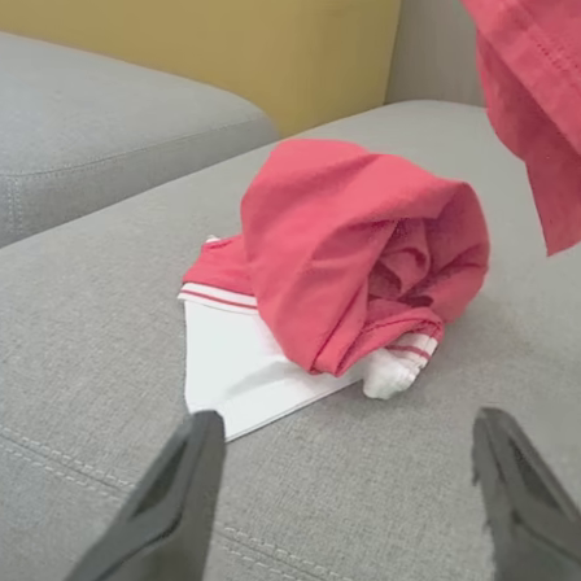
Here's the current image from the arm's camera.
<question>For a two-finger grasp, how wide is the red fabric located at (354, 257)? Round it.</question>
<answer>~0.14 metres.</answer>
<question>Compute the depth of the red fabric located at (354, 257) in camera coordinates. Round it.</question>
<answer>~0.33 metres.</answer>
